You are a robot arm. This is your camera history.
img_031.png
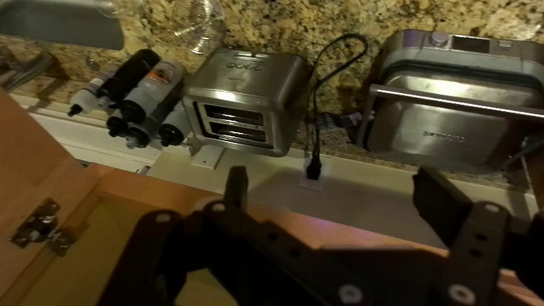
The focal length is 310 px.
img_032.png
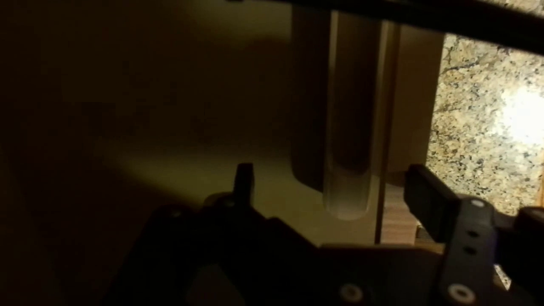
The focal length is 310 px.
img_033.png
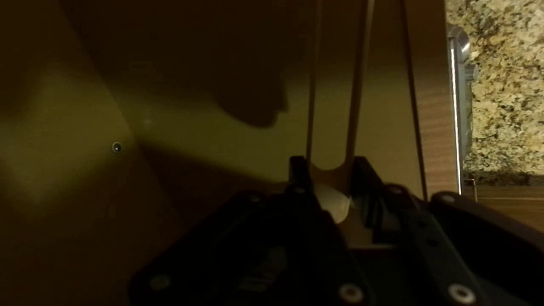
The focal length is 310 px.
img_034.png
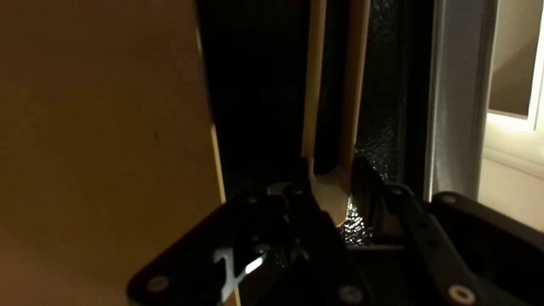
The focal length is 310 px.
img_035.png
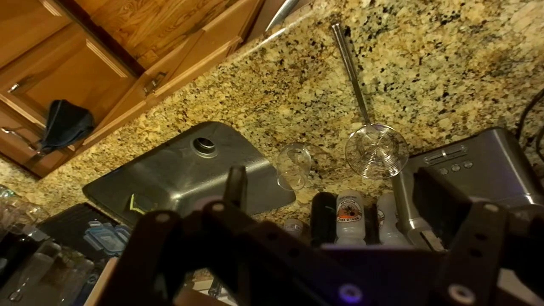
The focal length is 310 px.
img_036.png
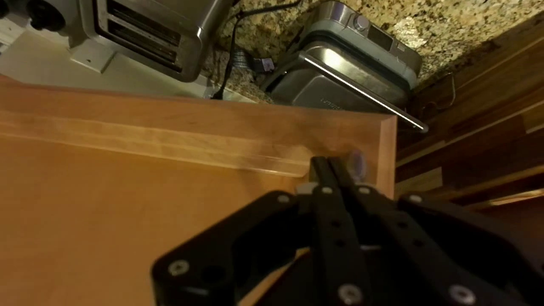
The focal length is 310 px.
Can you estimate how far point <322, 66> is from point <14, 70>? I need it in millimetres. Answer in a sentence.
They're about 634 mm apart.
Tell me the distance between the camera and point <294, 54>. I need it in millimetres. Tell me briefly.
606 mm, roughly.
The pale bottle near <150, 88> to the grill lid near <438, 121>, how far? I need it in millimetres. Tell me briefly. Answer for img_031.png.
approx 695 mm
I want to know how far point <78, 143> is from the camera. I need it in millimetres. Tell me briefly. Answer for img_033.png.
Around 276 mm.
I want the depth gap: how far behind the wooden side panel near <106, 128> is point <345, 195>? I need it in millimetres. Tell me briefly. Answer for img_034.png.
Something like 32 mm.
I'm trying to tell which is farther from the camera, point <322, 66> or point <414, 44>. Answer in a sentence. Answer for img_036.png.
I'd go with point <414, 44>.
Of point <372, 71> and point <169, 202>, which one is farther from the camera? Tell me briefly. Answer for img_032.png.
Probably point <169, 202>.
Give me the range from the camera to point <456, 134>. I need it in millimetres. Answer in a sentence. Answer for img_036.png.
I'd say 681 mm.
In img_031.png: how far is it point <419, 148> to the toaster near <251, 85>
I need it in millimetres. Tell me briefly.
About 393 mm, straight-line.
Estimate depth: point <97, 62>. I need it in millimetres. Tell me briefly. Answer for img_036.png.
Roughly 724 mm from the viewpoint.
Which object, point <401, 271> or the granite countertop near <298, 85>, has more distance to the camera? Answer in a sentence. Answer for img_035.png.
The granite countertop near <298, 85> sits farther back.
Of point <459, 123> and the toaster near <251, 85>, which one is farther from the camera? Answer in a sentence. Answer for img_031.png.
The toaster near <251, 85> is further away.
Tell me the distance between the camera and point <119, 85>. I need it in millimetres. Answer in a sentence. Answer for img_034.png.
It's 139 mm away.
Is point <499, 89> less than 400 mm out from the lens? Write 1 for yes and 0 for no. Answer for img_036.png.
0
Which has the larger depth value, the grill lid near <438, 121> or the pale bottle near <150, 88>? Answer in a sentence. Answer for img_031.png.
The farther one is the pale bottle.
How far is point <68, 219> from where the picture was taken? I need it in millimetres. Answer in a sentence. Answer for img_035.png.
I'd estimate 1253 mm.
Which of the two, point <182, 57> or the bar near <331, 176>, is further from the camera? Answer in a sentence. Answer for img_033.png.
I think point <182, 57>.
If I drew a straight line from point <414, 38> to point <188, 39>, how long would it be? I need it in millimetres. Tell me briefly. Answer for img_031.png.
roughly 559 mm
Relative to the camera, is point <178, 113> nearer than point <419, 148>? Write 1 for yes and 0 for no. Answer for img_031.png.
0
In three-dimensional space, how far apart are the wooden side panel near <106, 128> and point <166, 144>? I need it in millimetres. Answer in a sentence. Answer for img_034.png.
It comes to 27 mm.
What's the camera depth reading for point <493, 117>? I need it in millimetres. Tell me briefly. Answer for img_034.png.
Around 2463 mm.
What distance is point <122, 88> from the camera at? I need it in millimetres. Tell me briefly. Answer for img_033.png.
Around 299 mm.
